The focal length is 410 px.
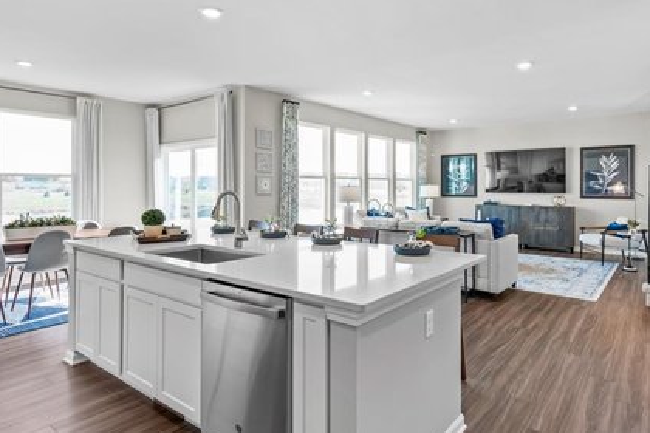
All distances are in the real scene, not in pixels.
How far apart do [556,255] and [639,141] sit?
269 cm

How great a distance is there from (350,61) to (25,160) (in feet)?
15.6

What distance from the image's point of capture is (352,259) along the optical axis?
2.39 meters

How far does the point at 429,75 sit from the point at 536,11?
1.99 metres

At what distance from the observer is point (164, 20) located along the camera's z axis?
3371 millimetres

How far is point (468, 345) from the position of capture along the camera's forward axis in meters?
3.53

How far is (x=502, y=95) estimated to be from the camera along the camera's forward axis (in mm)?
5843

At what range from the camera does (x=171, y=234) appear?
3206 millimetres

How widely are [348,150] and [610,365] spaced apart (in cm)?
573

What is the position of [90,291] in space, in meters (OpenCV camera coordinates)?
(-1.68, 0.52, 3.18)

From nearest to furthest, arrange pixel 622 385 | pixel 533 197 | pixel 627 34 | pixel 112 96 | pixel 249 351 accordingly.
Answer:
pixel 249 351, pixel 622 385, pixel 627 34, pixel 112 96, pixel 533 197

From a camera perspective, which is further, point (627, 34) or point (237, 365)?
point (627, 34)

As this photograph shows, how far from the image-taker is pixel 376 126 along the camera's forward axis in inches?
327

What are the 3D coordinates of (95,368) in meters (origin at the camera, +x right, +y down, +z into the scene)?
(-1.70, 1.12, 3.34)

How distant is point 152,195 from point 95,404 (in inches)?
190

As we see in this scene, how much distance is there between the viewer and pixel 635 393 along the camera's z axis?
8.65ft

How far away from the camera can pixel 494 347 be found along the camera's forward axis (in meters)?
3.45

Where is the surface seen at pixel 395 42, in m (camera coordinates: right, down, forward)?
(0.69, -1.69, 3.74)

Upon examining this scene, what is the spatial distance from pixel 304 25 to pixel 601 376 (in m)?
3.56

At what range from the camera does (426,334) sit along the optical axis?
198 centimetres

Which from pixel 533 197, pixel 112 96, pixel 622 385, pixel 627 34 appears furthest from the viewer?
pixel 533 197

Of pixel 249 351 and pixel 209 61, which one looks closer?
pixel 249 351

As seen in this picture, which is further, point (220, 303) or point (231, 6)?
point (231, 6)
